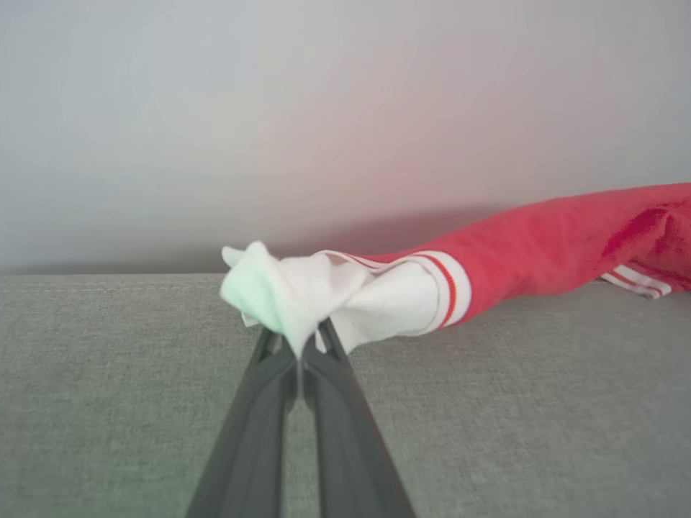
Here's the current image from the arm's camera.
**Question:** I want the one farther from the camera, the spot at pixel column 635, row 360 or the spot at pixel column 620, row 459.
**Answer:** the spot at pixel column 635, row 360

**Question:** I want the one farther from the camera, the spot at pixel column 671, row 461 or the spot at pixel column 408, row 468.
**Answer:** the spot at pixel column 671, row 461

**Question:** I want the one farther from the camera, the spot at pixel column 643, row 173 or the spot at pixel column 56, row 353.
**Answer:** the spot at pixel column 643, row 173

